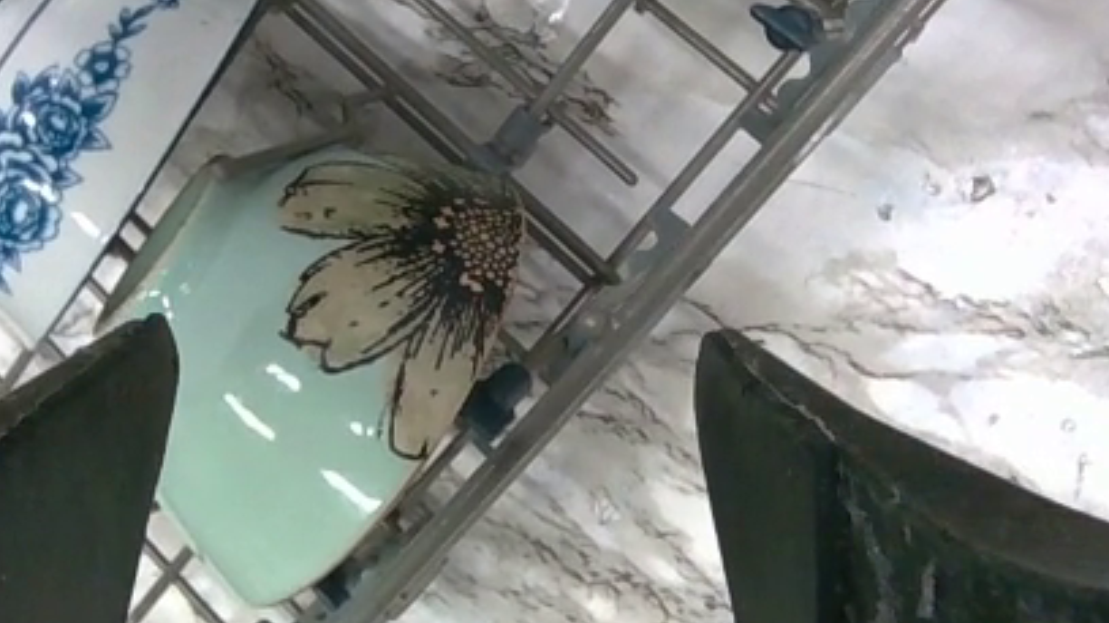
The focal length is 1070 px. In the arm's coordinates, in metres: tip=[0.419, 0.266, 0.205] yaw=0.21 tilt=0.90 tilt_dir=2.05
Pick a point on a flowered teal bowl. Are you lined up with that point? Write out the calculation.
Flowered teal bowl: pixel (332, 287)
Where the gripper would land if it went straight down: (656, 268)
Gap right in the picture ≈ -0.045 m
Gap up in the picture ≈ 0.004 m
Picture right, in the arm's axes = (cos(yaw), sin(yaw)) = (cos(0.21), sin(0.21)) = (0.978, 0.208)
Picture up, in the arm's axes = (-sin(yaw), cos(yaw)) = (-0.208, 0.978)
Move = gap right × picture right + gap up × picture up = -0.045 × (0.978, 0.208) + 0.004 × (-0.208, 0.978) = (-0.045, -0.005) m
New position = tip + move = (0.419, 0.266) + (-0.045, -0.005) = (0.374, 0.261) m
Distance to move = √((-0.045)² + (-0.005)²) = 0.045 m
Lined up (within 0.02 m)? 0.045 ≥ 0.02, so no
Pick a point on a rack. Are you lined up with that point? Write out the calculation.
Rack: pixel (808, 91)
Where the gripper would land if it went straight down: (656, 268)
Gap right in the picture ≈ 0.051 m
Gap up in the picture ≈ 0.036 m
Picture right, in the arm's axes = (cos(yaw), sin(yaw)) = (cos(0.21), sin(0.21)) = (0.978, 0.208)
Picture up, in the arm's axes = (-sin(yaw), cos(yaw)) = (-0.208, 0.978)
Move = gap right × picture right + gap up × picture up = 0.051 × (0.978, 0.208) + 0.036 × (-0.208, 0.978) = (0.042, 0.046) m
New position = tip + move = (0.419, 0.266) + (0.042, 0.046) = (0.461, 0.312) m
Distance to move = √(0.042² + 0.046²) = 0.062 m
Lined up (within 0.02 m)? 0.062 ≥ 0.02, so no
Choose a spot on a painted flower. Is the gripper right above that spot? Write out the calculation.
Painted flower: pixel (422, 273)
Where the gripper would land if it went straight down: (656, 268)
Gap right in the picture ≈ -0.029 m
Gap up in the picture ≈ 0.006 m
Picture right, in the arm's axes = (cos(yaw), sin(yaw)) = (cos(0.21), sin(0.21)) = (0.978, 0.208)
Picture up, in the arm's axes = (-sin(yaw), cos(yaw)) = (-0.208, 0.978)
Move = gap right × picture right + gap up × picture up = -0.029 × (0.978, 0.208) + 0.006 × (-0.208, 0.978) = (-0.030, 0.000) m
New position = tip + move = (0.419, 0.266) + (-0.030, 0.000) = (0.389, 0.266) m
Distance to move = √((-0.030)² + 0.000²) = 0.030 m
Lined up (within 0.02 m)? 0.030 ≥ 0.02, so no
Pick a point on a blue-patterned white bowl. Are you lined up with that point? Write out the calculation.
Blue-patterned white bowl: pixel (101, 55)
Where the gripper would land if it went straight down: (656, 268)
Gap right in the picture ≈ -0.104 m
Gap up in the picture ≈ 0.056 m
Picture right, in the arm's axes = (cos(yaw), sin(yaw)) = (cos(0.21), sin(0.21)) = (0.978, 0.208)
Picture up, in the arm's axes = (-sin(yaw), cos(yaw)) = (-0.208, 0.978)
Move = gap right × picture right + gap up × picture up = -0.104 × (0.978, 0.208) + 0.056 × (-0.208, 0.978) = (-0.113, 0.033) m
New position = tip + move = (0.419, 0.266) + (-0.113, 0.033) = (0.306, 0.299) m
Distance to move = √((-0.113)² + 0.033²) = 0.118 m
Lined up (within 0.02 m)? 0.118 ≥ 0.02, so no
